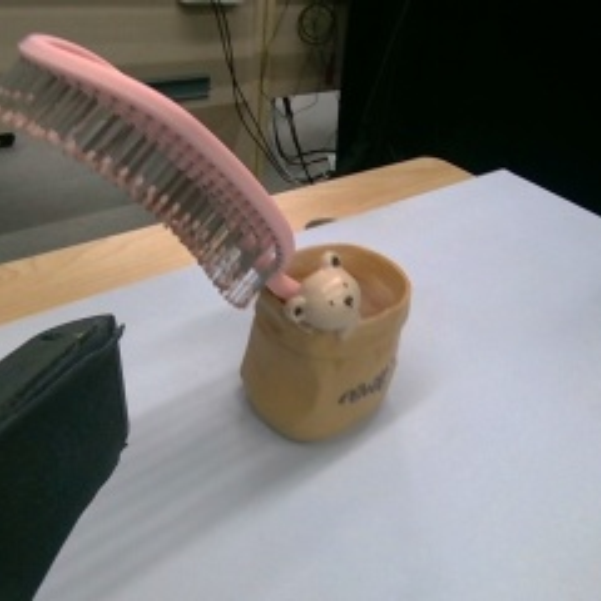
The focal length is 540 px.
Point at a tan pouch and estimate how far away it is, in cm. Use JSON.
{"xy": [329, 359], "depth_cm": 25.1}
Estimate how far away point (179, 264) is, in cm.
42.7
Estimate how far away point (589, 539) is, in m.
0.260
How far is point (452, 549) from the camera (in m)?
0.247
